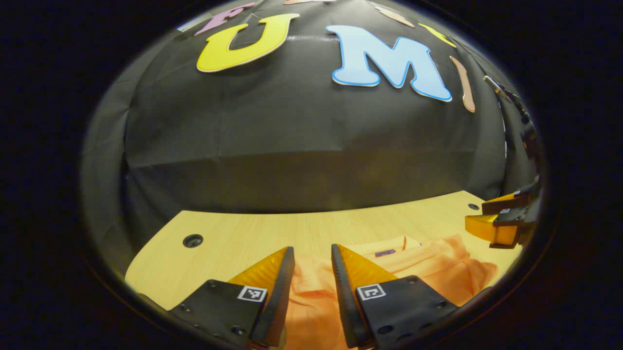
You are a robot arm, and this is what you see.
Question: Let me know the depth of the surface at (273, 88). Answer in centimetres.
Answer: 29.5 cm

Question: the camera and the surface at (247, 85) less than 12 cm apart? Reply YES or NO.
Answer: NO

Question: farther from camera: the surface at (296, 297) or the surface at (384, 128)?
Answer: the surface at (384, 128)

